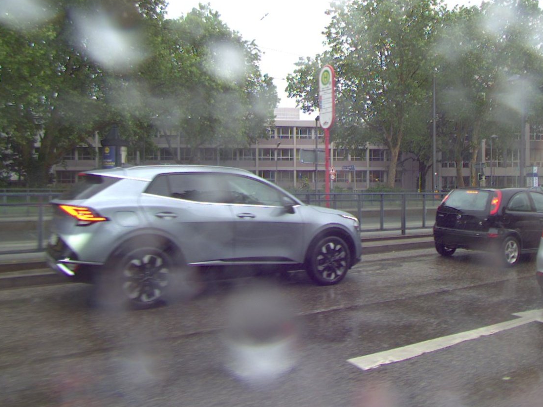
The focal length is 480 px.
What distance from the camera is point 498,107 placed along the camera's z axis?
42880 millimetres

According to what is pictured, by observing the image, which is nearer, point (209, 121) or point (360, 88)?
point (209, 121)

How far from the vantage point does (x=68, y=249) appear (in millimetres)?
5538

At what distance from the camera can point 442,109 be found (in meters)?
62.8

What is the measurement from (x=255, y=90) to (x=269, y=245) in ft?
185

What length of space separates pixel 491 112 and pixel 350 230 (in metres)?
42.1

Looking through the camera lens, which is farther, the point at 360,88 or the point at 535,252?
the point at 360,88

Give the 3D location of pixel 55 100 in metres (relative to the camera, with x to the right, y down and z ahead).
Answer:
(-12.57, -5.81, 29.18)

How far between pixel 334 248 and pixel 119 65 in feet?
103

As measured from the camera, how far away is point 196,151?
69572mm

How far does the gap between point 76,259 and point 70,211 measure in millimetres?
545

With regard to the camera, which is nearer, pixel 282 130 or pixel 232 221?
pixel 232 221

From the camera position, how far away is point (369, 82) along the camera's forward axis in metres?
41.1

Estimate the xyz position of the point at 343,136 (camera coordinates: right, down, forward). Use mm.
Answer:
(7683, -6840, 50304)

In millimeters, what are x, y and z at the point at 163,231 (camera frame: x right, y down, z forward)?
(-1251, 306, 5782)

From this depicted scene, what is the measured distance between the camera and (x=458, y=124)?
5471 centimetres

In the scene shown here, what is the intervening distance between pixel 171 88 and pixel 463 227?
30.5m

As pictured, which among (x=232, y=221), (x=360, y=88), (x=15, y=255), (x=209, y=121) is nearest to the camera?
(x=232, y=221)

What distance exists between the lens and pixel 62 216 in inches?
225

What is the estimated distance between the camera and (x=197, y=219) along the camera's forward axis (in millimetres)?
6010

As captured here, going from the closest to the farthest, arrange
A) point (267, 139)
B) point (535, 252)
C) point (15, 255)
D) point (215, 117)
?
point (535, 252)
point (15, 255)
point (215, 117)
point (267, 139)

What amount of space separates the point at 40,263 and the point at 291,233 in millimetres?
3886

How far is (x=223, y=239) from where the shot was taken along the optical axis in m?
6.22
